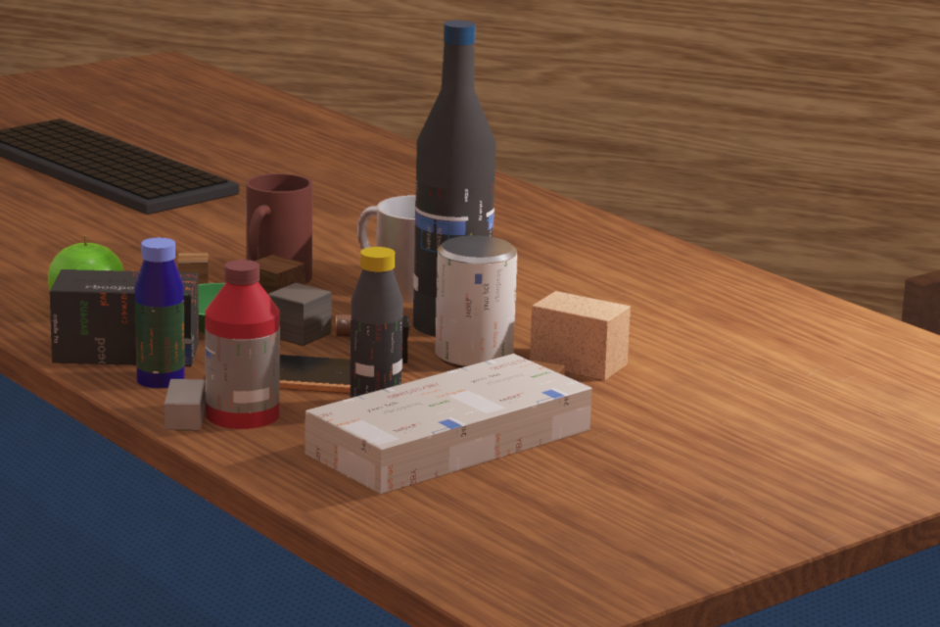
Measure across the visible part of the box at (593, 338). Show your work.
Physical size: about 9.3 cm
Edge pixels: (531, 326), (628, 345)
Size in the image = sqrt((628 - 531)^2 + (345 - 326)^2) = 99 px
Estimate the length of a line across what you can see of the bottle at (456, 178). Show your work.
Physical size: about 7.4 cm
Edge pixels: (416, 177), (494, 179)
Size in the image = sqrt((494 - 416)^2 + (179 - 177)^2) = 78 px
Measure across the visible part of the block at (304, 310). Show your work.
Physical size: about 6.0 cm
Edge pixels: (297, 283), (312, 341)
Size in the image = sqrt((312 - 297)^2 + (341 - 283)^2) = 60 px
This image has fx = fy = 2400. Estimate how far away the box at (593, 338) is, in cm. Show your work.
Distance from the camera = focal length * physical size / size in the image = 2400 * 9.3 / 99 = 225.5 cm
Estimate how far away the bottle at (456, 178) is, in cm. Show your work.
Distance from the camera = focal length * physical size / size in the image = 2400 * 7.4 / 78 = 227.7 cm
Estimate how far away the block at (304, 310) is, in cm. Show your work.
Distance from the camera = focal length * physical size / size in the image = 2400 * 6.0 / 60 = 240.0 cm
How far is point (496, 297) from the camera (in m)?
2.223
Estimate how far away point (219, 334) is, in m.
2.068
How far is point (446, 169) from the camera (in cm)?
226.7
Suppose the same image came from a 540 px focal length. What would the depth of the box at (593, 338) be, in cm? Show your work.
Distance from the camera = focal length * physical size / size in the image = 540 * 9.3 / 99 = 50.7 cm
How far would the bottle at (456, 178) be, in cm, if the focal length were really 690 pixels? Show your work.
Distance from the camera = focal length * physical size / size in the image = 690 * 7.4 / 78 = 65.5 cm
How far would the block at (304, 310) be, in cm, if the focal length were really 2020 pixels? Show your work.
Distance from the camera = focal length * physical size / size in the image = 2020 * 6.0 / 60 = 202.0 cm
